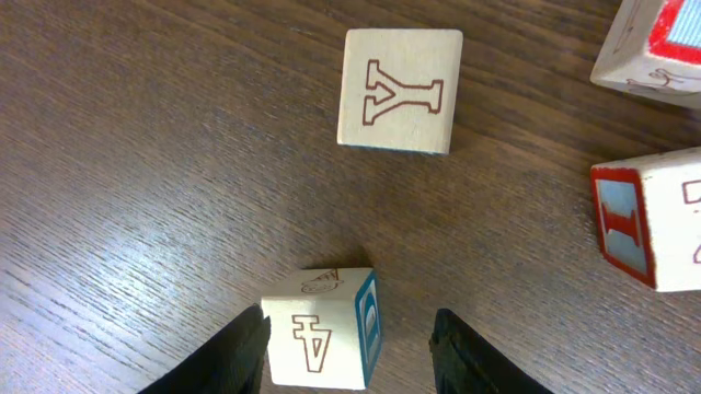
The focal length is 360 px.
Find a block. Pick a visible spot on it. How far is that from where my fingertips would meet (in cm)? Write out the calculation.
Where the fingertips would meet: pixel (346, 326), depth ≈ 9.5 cm
Block: pixel (400, 60), depth ≈ 9.1 cm
Ahead = object depth - fingertip depth = 9.1 - 9.5 = -0.4 cm
Right of the fingertips ≈ 1.4 cm
Down from the fingertips ≈ -7.0 cm
Distance = √(ahead² + right² + down²) = √((-0.4)² + 1.4² + (-7.0)²) = 7.1 cm
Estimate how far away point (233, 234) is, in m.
0.144
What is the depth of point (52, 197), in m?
0.168
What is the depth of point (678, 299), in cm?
10.6
